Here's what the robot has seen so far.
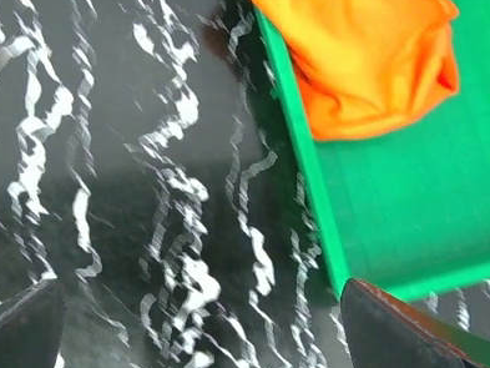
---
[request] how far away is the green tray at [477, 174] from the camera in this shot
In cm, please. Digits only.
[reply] 43.8
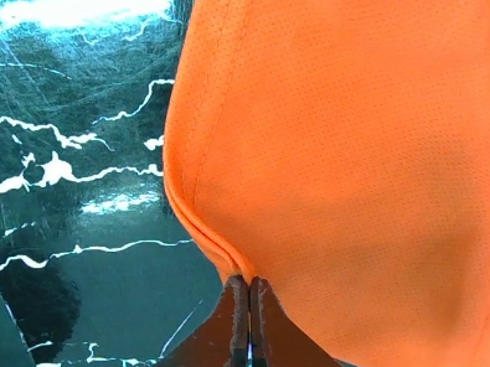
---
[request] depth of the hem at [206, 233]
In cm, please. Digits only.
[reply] 15.2
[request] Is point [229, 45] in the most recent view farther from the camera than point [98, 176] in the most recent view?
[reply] no
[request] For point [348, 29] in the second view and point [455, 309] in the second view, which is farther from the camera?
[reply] point [455, 309] in the second view
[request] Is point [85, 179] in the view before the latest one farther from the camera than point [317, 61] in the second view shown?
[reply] yes
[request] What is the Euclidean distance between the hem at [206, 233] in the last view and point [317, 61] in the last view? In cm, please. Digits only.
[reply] 6.1
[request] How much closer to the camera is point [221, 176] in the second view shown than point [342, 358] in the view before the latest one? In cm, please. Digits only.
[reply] 24.2
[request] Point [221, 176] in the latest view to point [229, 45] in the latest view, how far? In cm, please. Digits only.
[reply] 3.8
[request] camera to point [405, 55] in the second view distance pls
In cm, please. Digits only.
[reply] 13.6
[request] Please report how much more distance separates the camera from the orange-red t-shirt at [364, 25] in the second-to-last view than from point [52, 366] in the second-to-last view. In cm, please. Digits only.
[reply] 26.5
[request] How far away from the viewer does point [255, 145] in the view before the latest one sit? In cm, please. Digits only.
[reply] 42.5
